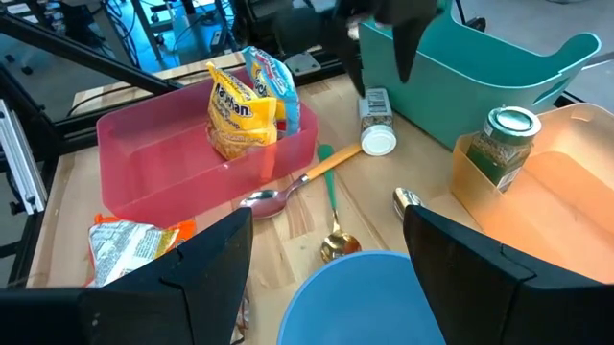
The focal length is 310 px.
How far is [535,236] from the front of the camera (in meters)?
0.291

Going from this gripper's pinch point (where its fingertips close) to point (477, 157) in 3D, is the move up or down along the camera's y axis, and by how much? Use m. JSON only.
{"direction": "up", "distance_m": 0.031}

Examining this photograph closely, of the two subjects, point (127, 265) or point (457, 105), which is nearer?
point (127, 265)

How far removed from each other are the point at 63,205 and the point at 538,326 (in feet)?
1.651

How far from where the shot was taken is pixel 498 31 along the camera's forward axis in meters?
2.280

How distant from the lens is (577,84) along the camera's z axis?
180.1 centimetres

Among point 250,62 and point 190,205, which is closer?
point 190,205

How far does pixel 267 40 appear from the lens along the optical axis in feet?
1.539

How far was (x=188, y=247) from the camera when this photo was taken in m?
0.076

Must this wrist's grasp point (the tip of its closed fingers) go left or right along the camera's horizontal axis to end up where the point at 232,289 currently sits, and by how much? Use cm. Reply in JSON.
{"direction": "left", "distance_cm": 3.0}

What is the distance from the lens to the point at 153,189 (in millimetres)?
412

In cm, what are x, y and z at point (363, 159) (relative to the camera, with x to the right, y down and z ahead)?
(7.7, -1.4, 42.0)

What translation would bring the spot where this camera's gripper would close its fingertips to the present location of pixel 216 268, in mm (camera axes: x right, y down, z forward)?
(-31, 4, -36)

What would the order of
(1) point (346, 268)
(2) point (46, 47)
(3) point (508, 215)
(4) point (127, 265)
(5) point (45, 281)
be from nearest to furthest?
1. (1) point (346, 268)
2. (4) point (127, 265)
3. (3) point (508, 215)
4. (5) point (45, 281)
5. (2) point (46, 47)

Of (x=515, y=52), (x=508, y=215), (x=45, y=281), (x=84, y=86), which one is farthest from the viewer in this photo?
(x=84, y=86)

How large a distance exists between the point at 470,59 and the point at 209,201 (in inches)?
18.20

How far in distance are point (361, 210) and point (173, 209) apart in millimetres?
213

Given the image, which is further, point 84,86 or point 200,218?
point 84,86

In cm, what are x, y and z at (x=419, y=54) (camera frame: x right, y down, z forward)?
(13.5, -13.7, 36.9)

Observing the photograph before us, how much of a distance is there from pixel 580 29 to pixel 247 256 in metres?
3.056

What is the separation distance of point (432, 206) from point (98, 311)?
367mm

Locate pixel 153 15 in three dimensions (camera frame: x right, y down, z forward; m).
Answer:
(-1.279, -1.293, 2.603)

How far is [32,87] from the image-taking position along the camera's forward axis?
2.324 metres

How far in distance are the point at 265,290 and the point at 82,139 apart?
1.266 feet

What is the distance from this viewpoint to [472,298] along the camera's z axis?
76mm

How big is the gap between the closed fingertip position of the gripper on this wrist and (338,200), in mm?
270

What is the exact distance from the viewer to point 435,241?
9.2 cm
